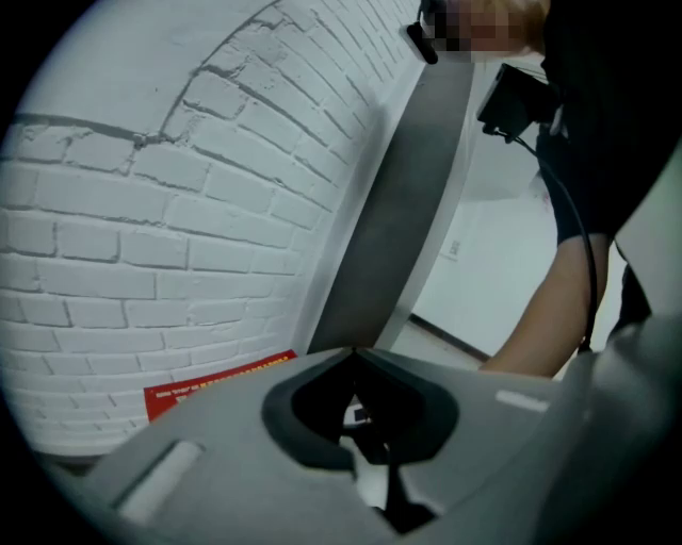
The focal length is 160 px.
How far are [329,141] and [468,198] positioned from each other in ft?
10.029

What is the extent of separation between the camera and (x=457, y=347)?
223.4 cm

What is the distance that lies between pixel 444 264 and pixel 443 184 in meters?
2.614

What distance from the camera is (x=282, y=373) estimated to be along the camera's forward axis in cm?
7.2

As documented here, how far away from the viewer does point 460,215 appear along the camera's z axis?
7.666ft

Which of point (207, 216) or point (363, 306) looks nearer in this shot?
point (207, 216)

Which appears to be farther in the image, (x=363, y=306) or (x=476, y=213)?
(x=476, y=213)

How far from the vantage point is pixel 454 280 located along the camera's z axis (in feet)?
7.779

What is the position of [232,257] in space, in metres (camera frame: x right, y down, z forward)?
(-0.214, -0.026, 0.271)

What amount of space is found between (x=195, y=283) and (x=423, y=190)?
1.750ft

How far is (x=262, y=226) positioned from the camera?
29.4cm

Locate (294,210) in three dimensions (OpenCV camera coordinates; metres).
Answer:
(-0.110, -0.133, 0.332)

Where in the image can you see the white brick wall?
(160, 213)

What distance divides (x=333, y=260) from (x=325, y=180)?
21.6 cm

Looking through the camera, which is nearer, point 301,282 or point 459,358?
point 301,282

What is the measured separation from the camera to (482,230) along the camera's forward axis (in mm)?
2124

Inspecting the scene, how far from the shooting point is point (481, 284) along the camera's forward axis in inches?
82.97

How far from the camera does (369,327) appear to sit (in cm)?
42.1
